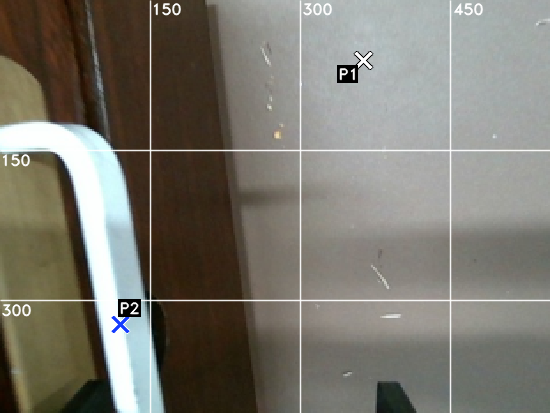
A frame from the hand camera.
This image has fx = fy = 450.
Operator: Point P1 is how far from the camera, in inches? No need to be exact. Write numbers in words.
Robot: Ten inches
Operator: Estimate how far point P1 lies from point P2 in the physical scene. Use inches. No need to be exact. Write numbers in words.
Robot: Seven inches
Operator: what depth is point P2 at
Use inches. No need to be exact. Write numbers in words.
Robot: Five inches
